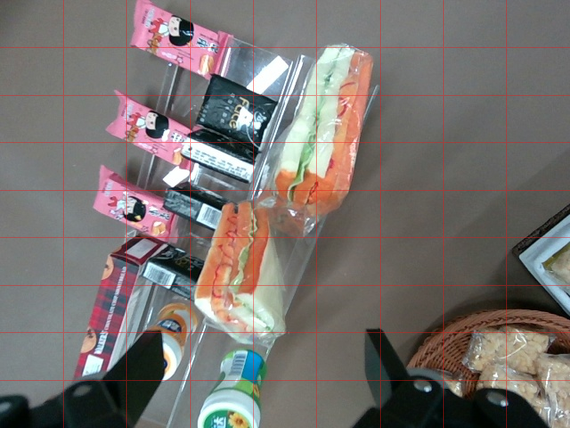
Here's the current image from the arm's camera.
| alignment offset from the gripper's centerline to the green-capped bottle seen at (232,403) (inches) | left: 1.6 / down: 5.2 |
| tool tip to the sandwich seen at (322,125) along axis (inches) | 3.9 |
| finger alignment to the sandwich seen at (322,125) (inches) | right: 1.3 / up: 4.1 |
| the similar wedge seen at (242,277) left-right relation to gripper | left |
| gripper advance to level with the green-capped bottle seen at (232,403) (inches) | 5.1 |
